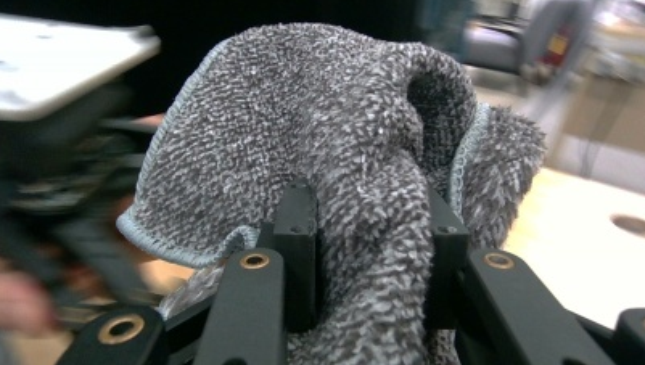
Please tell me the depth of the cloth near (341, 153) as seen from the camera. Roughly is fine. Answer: approximately 3 inches
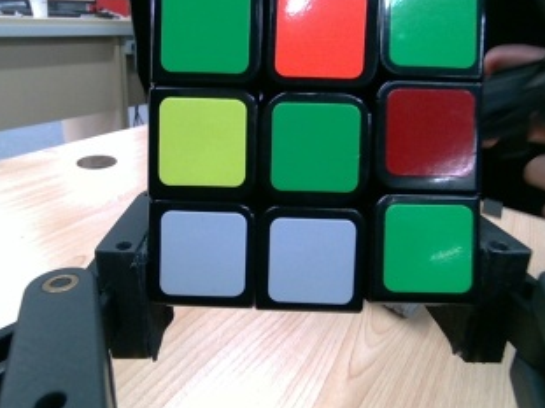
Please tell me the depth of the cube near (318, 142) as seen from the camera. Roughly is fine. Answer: approximately 3 inches
